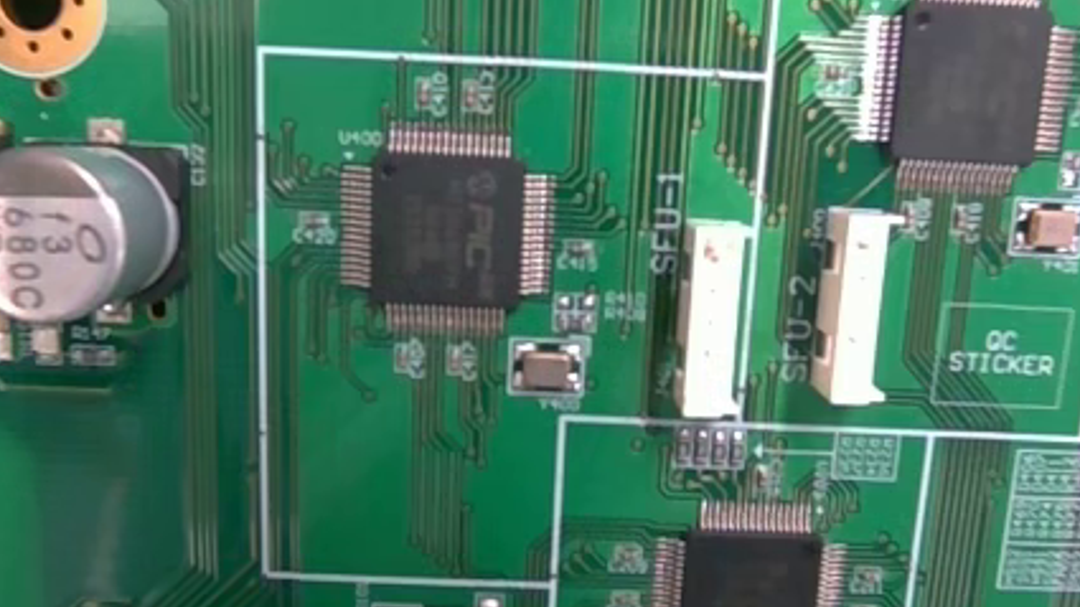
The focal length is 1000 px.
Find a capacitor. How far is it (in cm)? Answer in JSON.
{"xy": [39, 234], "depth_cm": 5.6}
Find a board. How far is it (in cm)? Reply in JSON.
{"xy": [552, 194], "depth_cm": 6.6}
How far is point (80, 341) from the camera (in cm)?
6.7
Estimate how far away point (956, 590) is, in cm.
7.3
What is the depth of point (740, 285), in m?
0.068
